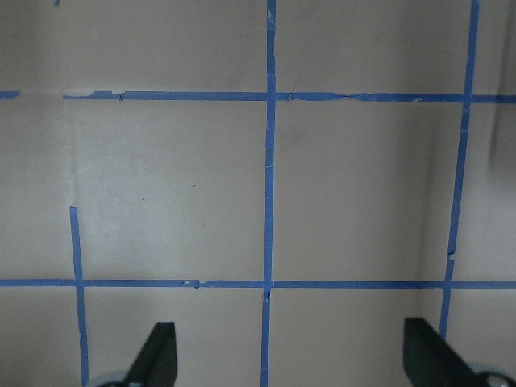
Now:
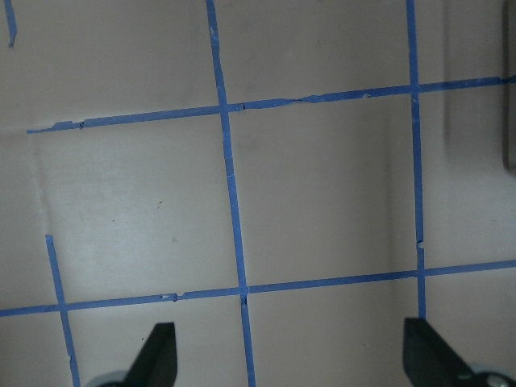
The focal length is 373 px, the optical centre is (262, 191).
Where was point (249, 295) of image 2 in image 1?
[273, 290]
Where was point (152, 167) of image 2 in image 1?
[190, 148]
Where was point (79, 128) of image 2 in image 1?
[118, 99]
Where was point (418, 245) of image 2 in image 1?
[449, 257]
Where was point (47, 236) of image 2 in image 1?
[71, 208]
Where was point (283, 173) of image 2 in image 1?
[323, 170]
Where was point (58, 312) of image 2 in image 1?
[74, 287]
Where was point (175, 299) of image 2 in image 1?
[197, 286]
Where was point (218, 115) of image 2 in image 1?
[265, 103]
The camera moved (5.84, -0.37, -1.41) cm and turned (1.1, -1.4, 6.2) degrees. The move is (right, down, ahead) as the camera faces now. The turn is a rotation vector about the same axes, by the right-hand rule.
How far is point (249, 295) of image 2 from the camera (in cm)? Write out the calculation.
In image 1: (273, 290)
Lens distortion: small
With the camera's turn undone = (273, 290) rotated by (-1.1, 1.4, -6.2) degrees = (293, 296)
Parallax in x = 293 − 249 = 44 px
Pixels from centre = 293 − 262 = 31 px
Depth = (focal length × move right − pixels from centre × move ahead) ÷ parallax = (373 × 5.84 − 31 × (-1.41)) ÷ 44 = (2178.32 − (-43.71)) ÷ 44 = 2222.03 ÷ 44 = 50.5 cm
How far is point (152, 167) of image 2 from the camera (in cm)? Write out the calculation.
In image 1: (190, 148)
Lens distortion: small
With the camera's turn undone = (190, 148) rotated by (-1.1, 1.4, -6.2) degrees = (196, 163)
Parallax in x = 196 − 152 = 44 px
Pixels from centre = 196 − 262 = -66 px
Depth = (focal length × move right − pixels from centre × move ahead) ÷ parallax = (373 × 5.84 − (-66) × (-1.41)) ÷ 44 = (2178.32 − 93.06) ÷ 44 = 2085.26 ÷ 44 = 47.4 cm
